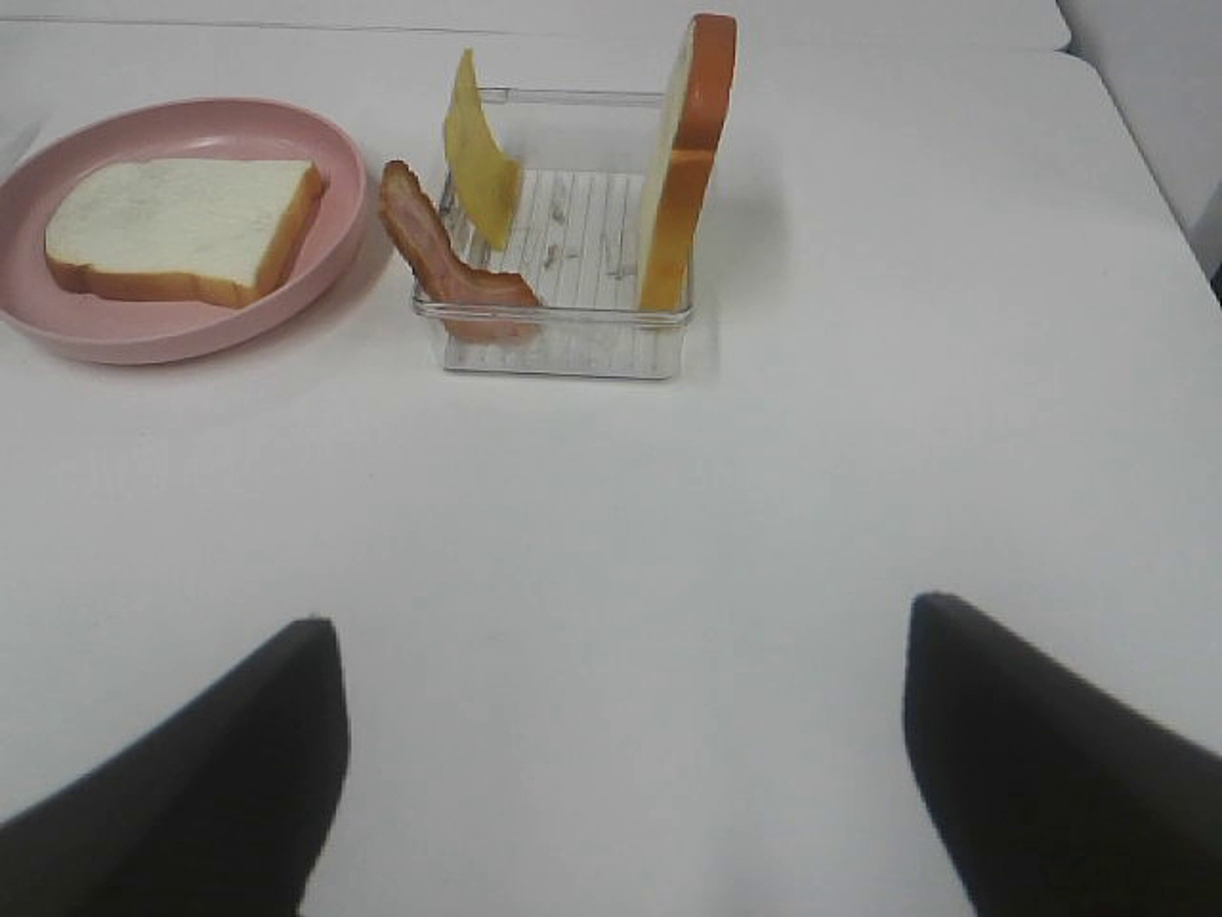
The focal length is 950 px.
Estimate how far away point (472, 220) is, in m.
0.520
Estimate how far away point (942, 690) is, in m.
0.109
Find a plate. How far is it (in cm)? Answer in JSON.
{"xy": [83, 325], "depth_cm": 49.2}
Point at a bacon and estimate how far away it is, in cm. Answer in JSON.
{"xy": [447, 277], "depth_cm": 46.0}
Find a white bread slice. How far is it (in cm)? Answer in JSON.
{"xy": [210, 230], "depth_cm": 50.7}
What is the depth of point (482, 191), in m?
0.527
